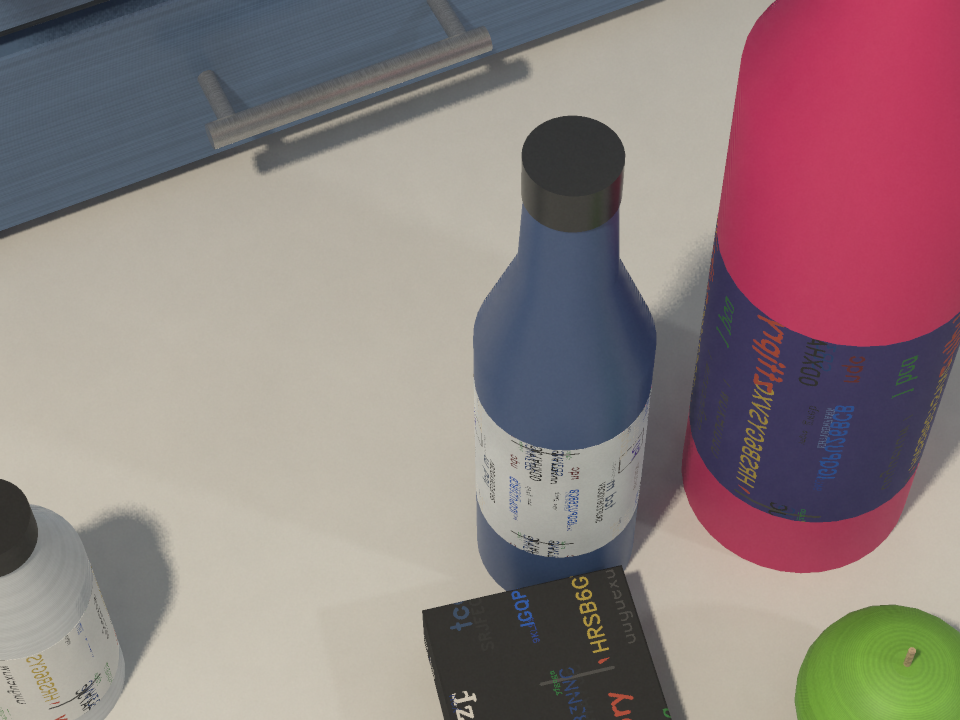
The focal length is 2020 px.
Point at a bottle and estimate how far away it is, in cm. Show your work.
Position in the image: (562, 371)
Edge pixels: (473, 353), (654, 353)
Apparent size = 654 - 473 = 181 px
Actual size ≈ 5.8 cm
Depth = focal length · actual size / apparent size = 2020 · 5.8 / 181 = 64.7 cm
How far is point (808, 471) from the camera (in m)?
0.704
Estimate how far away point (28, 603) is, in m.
0.658
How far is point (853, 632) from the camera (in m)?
0.692
